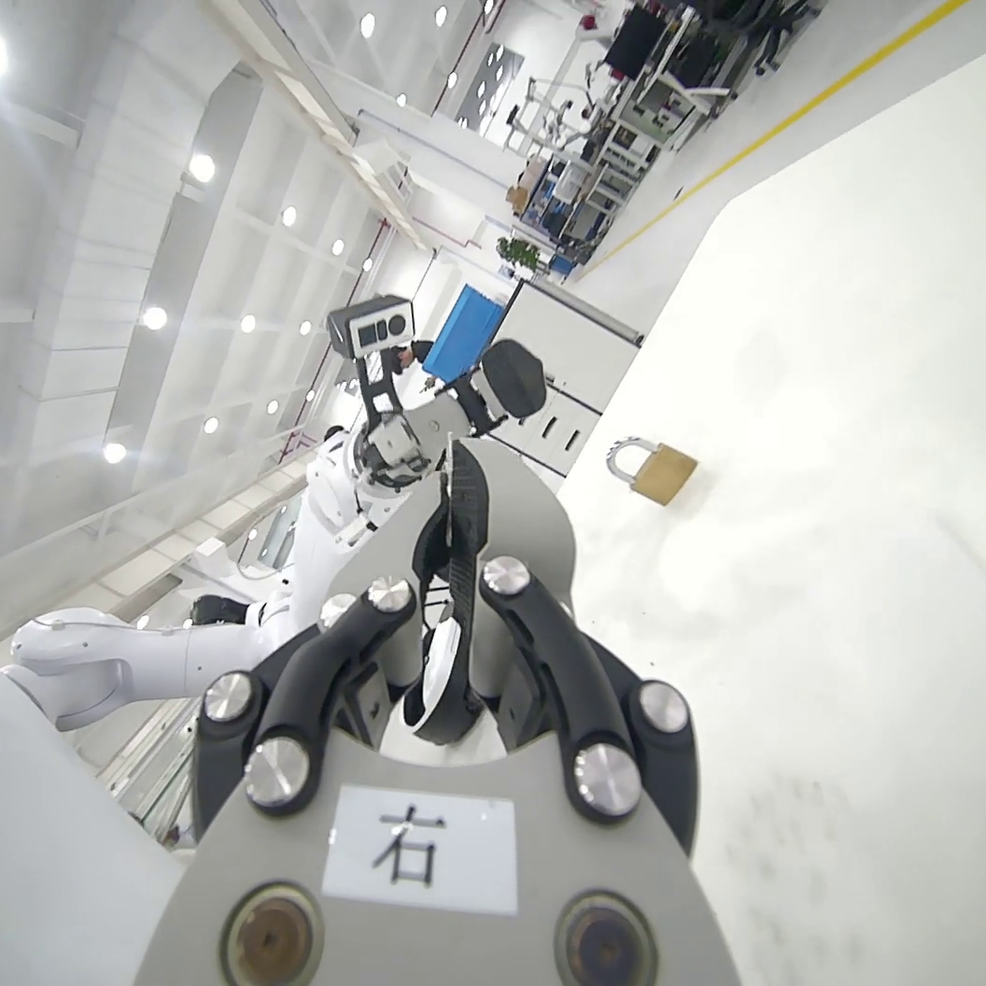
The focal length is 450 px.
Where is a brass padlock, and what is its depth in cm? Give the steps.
Position in the image: (666, 471)
Opposite edges: (636, 492), (660, 444)
Size in the image = √((660 − 636)² + (492 − 444)²) = 54 px
True size ≈ 4.2 cm
Depth = focal length × true size ÷ size in the image = 450 × 4.2 ÷ 54 = 35.0 cm
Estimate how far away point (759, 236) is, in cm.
40.7
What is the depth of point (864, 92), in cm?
163.2
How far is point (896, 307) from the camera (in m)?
0.224
